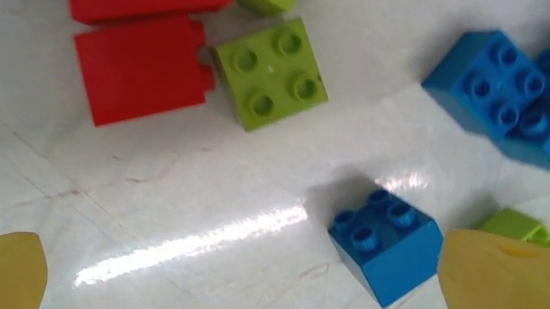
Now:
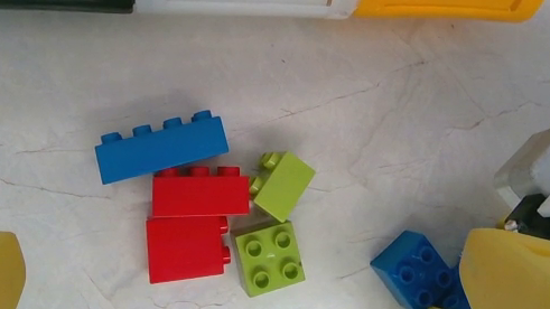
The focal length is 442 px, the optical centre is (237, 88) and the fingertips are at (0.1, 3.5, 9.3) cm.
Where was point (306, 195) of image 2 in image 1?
out of view
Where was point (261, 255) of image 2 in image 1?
[258, 70]
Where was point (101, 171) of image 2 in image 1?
out of view
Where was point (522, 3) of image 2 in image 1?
out of view
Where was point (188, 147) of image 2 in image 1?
out of view
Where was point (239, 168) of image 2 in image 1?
out of view
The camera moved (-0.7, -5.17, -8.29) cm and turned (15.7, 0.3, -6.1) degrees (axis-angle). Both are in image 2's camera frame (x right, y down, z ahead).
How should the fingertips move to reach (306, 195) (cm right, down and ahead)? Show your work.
Match in image 1: out of view, so can't triangulate
Depth ~ 25.7 cm
Right of the camera = (x - centre x) * depth / focal length = (306 - 237) * 25.7 / 442 = 4.0 cm
Down from the camera = (y - centre y) * depth / focal length = (195 - 88) * 25.7 / 442 = 6.2 cm
Offset = (right, down, depth) - fingertips = (4.0, 6.2, 25.7) - (0.1, 3.5, 9.3) = (3.9, 2.7, 16.4) cm
Would the fingertips close on that exact spot? no
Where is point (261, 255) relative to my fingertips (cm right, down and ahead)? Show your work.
Match in image 1: (258, 70)
Lens distortion: small
Without the rotation = (258, 70) rotated by (-15.7, -0.3, 6.1) degrees = (251, 195)
Shift in y = 195 - 255 = -60 px
Pixels from centre = 195 - 88 = 107 px
Depth = (focal length * move down - pixels from centre * move ahead) / shift = (442 * (-5.17) - 107 * (-8.29)) / (-60) = (-2285.14 - (-887.03)) / (-60) = -1398.11 / (-60) = 23.3 cm
Right of the camera = (x - centre x) * depth / focal length = (261 - 237) * 23.3 / 442 = 1.3 cm
Down from the camera = (y - centre y) * depth / focal length = (255 - 88) * 23.3 / 442 = 8.8 cm
Offset = (right, down, depth) - fingertips = (1.3, 8.8, 23.3) - (0.1, 3.5, 9.3) = (1.2, 5.3, 14.0) cm
Would the fingertips close on that exact spot? no
